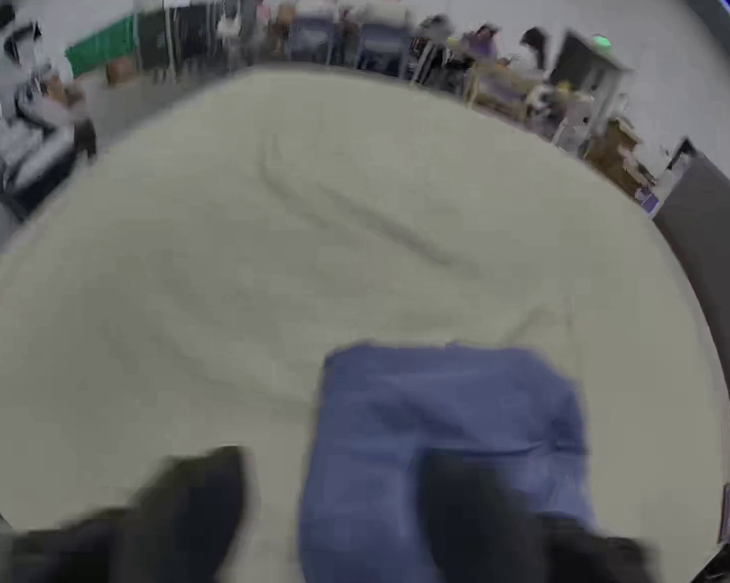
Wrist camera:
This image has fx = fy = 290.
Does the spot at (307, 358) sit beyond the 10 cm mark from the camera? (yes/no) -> yes
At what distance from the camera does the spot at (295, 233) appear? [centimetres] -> about 33.4 cm
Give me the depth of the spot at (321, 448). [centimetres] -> about 12.6 cm
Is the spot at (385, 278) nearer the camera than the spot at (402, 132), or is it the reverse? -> the spot at (385, 278)
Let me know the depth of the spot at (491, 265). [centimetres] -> about 35.9 cm
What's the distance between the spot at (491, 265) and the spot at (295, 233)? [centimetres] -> about 25.4 cm
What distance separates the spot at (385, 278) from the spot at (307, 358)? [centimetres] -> about 12.5 cm
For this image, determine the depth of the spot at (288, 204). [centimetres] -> about 36.8 cm
